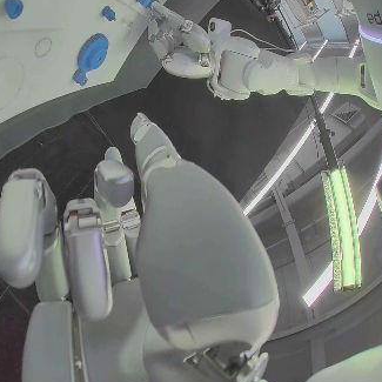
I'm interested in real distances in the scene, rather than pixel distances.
I'm wondering how far the spot at pixel (102, 87) is from the spot at pixel (100, 47). Tell me briefly.
It's about 17.8 cm.

For this image, is the spot at pixel (102, 87) less than 20 cm away from the camera?
no

The spot at pixel (42, 38): less than 4.7 cm from camera?
no

Of the spot at pixel (288, 232) and the spot at pixel (294, 187), which is a longer way from the camera? Tell me briefly.
The spot at pixel (294, 187) sits farther back.

I'm trying to figure out if the spot at pixel (100, 47) or the spot at pixel (210, 121) is closer to the camera. Which? Tell me briefly.
The spot at pixel (100, 47) is closest.

Kindly provide the distance between the spot at pixel (232, 121) and the spot at pixel (294, 187). Tell me briefly.
approx 257.4 cm

How far away from the viewer does the spot at pixel (232, 121) sit? Tell me briefly.
119.2 cm or so.

